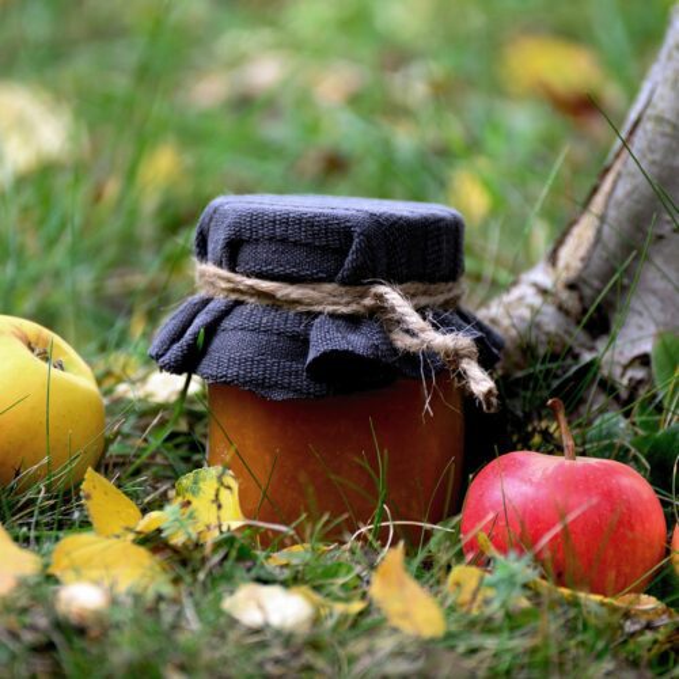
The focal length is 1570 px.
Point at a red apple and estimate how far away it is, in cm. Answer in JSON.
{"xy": [568, 516], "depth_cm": 44.1}
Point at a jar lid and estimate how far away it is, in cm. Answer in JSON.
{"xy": [315, 258], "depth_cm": 46.8}
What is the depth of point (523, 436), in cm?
53.5
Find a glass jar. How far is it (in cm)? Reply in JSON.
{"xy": [327, 356], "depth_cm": 45.4}
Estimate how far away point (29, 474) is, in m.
0.476
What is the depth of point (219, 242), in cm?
48.2
